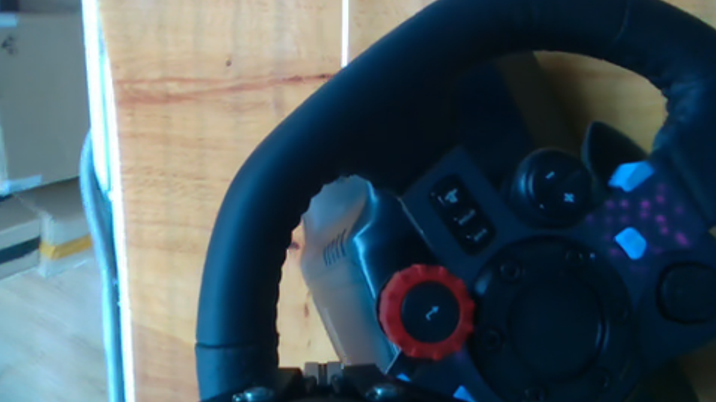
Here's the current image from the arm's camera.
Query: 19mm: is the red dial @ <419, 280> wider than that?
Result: Yes
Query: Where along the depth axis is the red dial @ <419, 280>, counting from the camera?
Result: 26.3cm
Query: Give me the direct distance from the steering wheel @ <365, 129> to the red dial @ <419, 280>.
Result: 6.3cm
